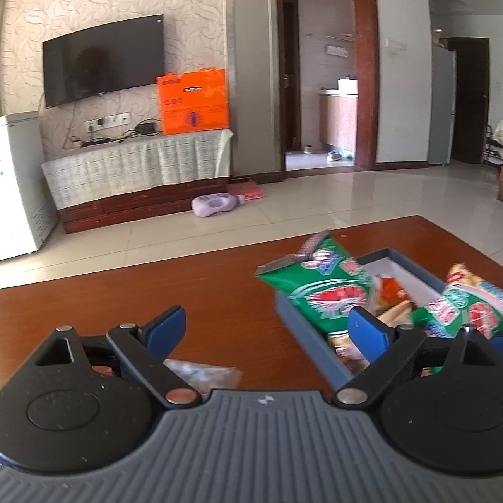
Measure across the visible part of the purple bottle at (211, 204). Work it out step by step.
True size ≈ 33.7 cm
Endpoints: (192, 208), (243, 199)
Apparent size = √((243 − 192)² + (208 − 199)²) = 52 px
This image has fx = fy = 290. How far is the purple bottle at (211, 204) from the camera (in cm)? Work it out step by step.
Distance = focal length × true size ÷ apparent size = 290 × 33.7 ÷ 52 = 187.9 cm
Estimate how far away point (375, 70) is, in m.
2.239
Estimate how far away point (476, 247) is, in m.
1.343
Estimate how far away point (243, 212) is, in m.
1.797
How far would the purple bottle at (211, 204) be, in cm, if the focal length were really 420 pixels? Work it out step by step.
Distance = focal length × true size ÷ apparent size = 420 × 33.7 ÷ 52 = 272.2 cm
